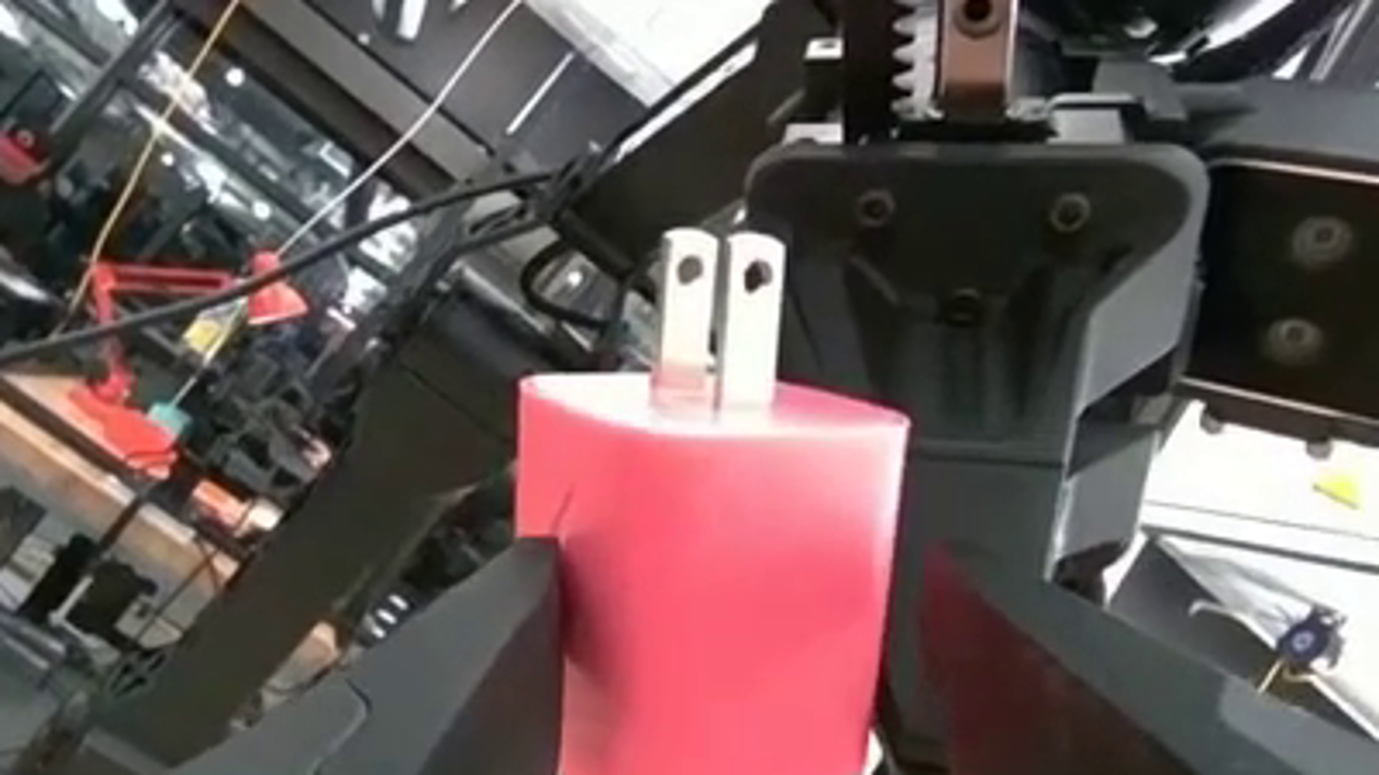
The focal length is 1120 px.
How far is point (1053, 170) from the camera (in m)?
0.145
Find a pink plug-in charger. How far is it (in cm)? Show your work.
Pixel: (711, 594)
Opposite edges: (514, 521), (893, 534)
Apparent span = √((893 − 514)² + (534 − 521)²) = 379 px
Actual span ≈ 3.8 cm
Depth = focal length × actual span / apparent span = 1120 × 3.8 / 379 = 11.2 cm
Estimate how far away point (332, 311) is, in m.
2.999
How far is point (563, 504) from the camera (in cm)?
10.7
